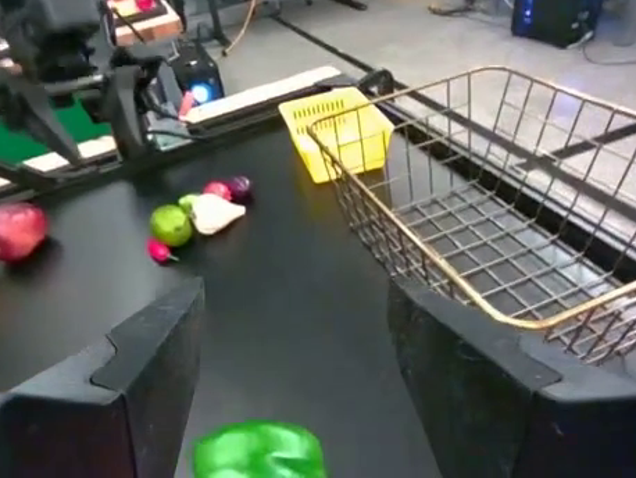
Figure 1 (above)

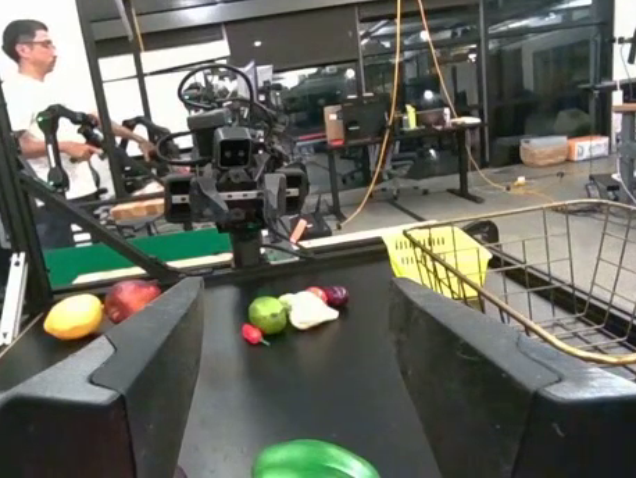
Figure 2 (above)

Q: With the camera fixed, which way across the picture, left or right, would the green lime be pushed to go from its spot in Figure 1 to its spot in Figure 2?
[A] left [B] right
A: [B] right
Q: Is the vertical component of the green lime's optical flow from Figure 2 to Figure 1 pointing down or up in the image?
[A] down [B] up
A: [B] up
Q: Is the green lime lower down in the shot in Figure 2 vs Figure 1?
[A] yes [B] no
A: [A] yes
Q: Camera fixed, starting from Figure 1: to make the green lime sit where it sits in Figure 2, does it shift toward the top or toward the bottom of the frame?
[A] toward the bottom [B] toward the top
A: [A] toward the bottom
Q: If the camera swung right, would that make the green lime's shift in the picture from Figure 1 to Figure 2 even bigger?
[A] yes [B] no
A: [B] no
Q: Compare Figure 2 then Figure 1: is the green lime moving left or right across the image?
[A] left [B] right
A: [A] left
